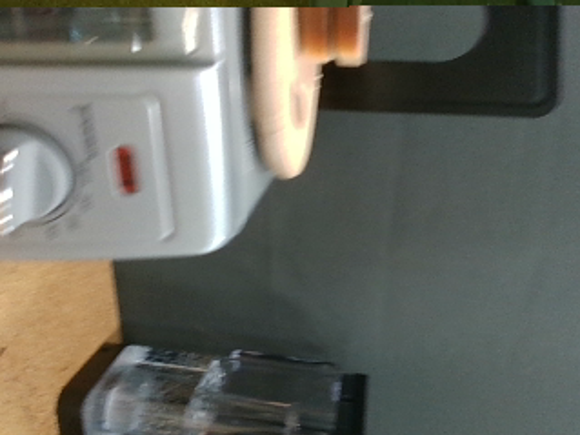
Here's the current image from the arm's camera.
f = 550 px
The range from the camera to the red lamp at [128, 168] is 213 millimetres.
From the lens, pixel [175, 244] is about 227 millimetres away.
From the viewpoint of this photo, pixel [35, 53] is 202 millimetres away.
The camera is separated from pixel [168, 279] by 651 millimetres.
